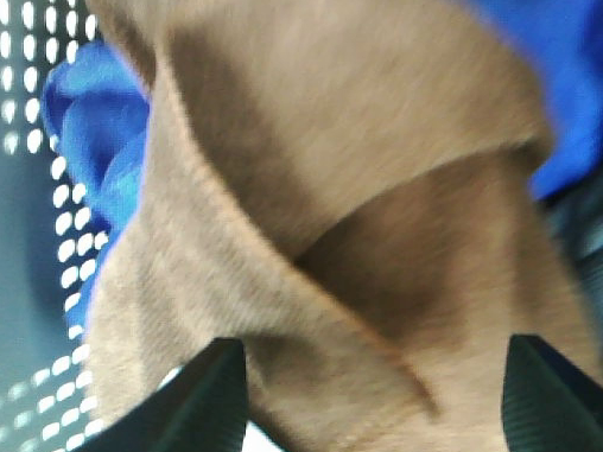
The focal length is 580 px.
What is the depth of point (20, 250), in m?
0.193
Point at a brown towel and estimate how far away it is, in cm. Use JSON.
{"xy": [336, 216], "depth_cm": 12.7}
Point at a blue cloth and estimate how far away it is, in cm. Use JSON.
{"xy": [94, 102], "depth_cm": 19.8}
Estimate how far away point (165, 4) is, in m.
0.182
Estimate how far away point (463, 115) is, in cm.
12.9
